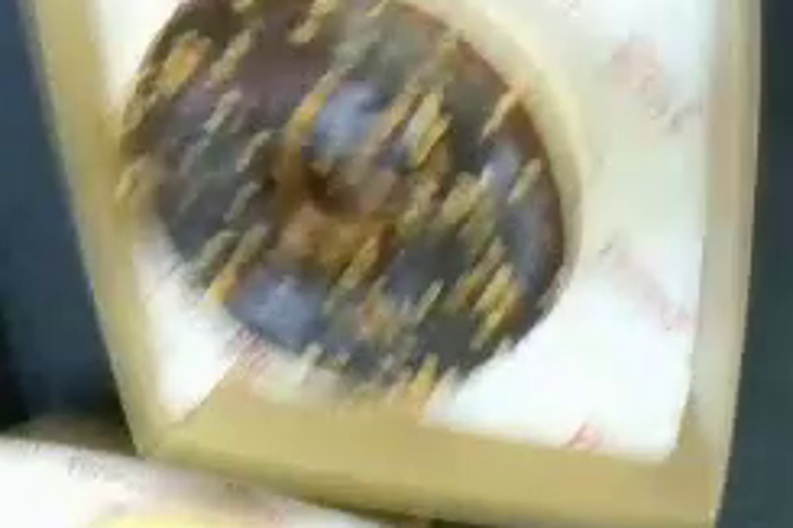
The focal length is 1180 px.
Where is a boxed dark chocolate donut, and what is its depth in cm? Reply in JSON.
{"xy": [393, 34], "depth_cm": 19.9}
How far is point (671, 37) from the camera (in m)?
0.206
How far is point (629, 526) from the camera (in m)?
0.237
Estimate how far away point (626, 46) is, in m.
0.210
